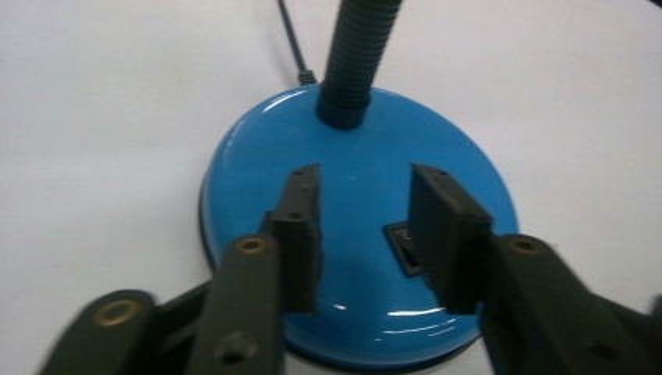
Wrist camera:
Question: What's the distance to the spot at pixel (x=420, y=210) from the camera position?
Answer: approx. 3.7 in

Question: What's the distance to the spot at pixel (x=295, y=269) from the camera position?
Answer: approx. 3.0 in

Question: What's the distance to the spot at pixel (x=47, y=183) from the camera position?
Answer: approx. 5.5 in

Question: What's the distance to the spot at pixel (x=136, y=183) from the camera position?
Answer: approx. 5.8 in

